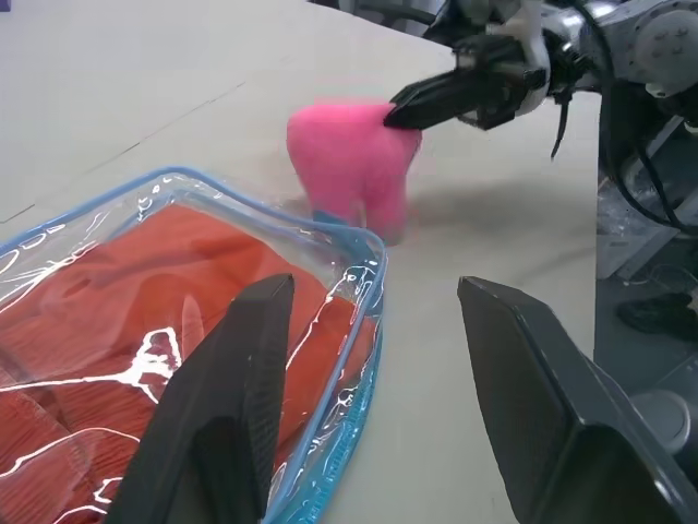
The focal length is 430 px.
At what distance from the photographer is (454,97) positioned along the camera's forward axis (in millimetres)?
283

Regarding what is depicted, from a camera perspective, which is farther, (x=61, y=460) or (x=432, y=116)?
(x=432, y=116)

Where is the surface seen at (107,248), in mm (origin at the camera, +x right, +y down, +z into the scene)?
(-136, -9, 240)

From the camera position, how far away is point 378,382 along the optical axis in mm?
223

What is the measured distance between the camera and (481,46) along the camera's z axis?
27.9 centimetres

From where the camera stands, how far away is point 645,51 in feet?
0.956

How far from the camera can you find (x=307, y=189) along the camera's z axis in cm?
30.9

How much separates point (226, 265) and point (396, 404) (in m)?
0.119

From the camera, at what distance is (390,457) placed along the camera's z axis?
0.198m

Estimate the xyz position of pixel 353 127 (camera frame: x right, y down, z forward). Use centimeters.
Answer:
(0.3, -8.9, 28.0)

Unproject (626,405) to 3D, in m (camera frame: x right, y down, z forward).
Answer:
(0.039, 0.020, 0.060)

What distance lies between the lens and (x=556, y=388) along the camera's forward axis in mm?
61

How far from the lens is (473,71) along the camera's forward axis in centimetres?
28.1

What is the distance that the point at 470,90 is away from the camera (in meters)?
0.283

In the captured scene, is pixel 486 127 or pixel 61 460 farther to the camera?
pixel 486 127

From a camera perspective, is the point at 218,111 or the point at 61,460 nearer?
the point at 61,460

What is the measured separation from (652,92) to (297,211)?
27.4 centimetres

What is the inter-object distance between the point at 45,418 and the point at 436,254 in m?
0.235

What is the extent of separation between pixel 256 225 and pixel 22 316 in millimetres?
142

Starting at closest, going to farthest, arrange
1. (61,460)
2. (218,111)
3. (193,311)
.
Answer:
(61,460)
(193,311)
(218,111)

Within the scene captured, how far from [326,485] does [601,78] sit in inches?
12.85

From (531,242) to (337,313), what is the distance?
18.3cm

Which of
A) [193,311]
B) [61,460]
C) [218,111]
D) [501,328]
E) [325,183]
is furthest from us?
[218,111]
